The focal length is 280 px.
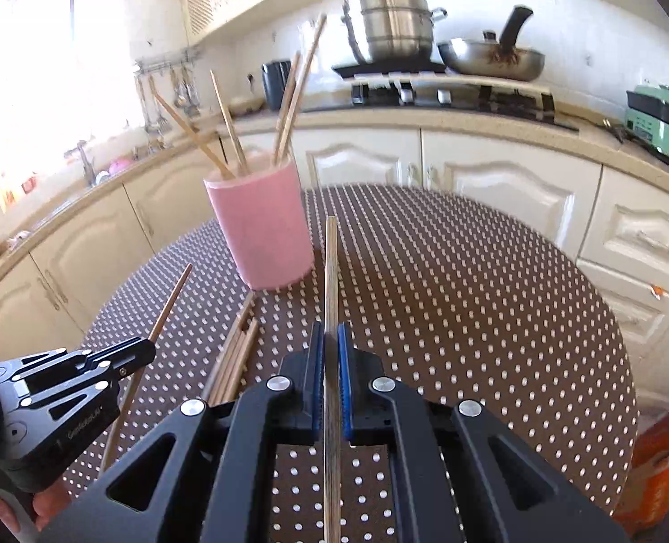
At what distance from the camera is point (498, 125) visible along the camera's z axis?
413mm

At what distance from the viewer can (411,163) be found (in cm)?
59.7

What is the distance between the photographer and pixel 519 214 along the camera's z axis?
498 millimetres

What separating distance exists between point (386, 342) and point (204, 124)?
1.51 meters

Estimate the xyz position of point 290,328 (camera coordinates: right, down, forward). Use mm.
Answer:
(-36, 47, 222)

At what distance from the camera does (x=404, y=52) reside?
0.60 metres

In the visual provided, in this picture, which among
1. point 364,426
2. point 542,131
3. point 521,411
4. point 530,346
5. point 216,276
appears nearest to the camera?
point 364,426

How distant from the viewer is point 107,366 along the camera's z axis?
11.6 centimetres

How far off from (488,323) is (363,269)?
0.419 feet

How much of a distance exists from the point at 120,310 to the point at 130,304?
1.8 cm

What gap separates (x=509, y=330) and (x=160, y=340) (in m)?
0.31

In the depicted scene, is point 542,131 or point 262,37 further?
point 262,37

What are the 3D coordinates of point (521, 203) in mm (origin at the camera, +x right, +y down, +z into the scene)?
(399, -141, 480)

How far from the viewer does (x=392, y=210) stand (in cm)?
35.2

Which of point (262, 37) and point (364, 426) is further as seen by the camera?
point (262, 37)

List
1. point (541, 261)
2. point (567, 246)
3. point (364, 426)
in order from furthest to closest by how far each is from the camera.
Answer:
point (567, 246) → point (541, 261) → point (364, 426)

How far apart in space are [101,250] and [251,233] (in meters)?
0.87

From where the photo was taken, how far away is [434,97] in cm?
60.0

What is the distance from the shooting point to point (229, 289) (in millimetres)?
273

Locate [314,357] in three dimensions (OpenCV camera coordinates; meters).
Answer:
(-0.007, 0.030, 0.094)

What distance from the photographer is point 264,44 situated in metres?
1.16

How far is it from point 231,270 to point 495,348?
272mm
